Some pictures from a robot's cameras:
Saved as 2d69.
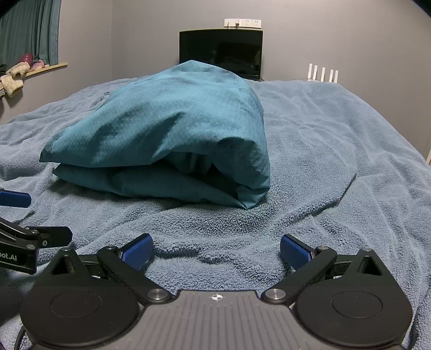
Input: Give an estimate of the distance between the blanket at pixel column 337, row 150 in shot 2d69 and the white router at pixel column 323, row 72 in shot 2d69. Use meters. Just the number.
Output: 1.60
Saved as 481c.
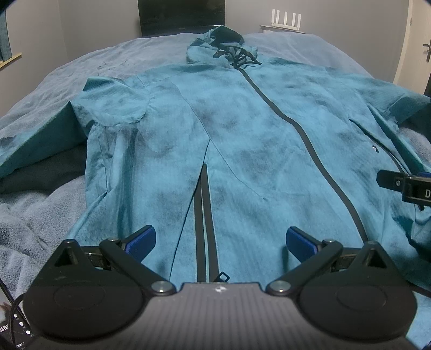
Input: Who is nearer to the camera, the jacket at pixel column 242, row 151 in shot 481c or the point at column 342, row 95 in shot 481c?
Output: jacket at pixel column 242, row 151 in shot 481c
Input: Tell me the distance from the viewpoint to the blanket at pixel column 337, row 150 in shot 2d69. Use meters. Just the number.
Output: 0.33
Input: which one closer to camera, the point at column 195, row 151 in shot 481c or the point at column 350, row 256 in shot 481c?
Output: point at column 350, row 256 in shot 481c
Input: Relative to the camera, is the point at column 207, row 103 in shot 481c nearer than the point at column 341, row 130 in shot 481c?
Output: no
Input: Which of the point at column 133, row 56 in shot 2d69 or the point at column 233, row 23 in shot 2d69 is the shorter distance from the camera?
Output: point at column 233, row 23 in shot 2d69
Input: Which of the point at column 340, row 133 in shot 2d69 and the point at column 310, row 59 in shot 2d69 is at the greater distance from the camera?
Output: point at column 310, row 59 in shot 2d69
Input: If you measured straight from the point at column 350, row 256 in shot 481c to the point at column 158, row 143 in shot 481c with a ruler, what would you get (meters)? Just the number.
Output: 0.27
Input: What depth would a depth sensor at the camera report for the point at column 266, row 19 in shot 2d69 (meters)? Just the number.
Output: 1.33
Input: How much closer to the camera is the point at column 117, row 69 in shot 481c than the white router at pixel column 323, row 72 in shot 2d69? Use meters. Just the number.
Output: 0.86
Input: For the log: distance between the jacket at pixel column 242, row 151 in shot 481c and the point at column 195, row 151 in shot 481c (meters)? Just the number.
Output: 0.06
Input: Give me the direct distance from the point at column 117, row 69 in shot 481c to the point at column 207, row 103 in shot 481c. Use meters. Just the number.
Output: 0.44
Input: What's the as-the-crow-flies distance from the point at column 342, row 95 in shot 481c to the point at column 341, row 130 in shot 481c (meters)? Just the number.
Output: 0.15
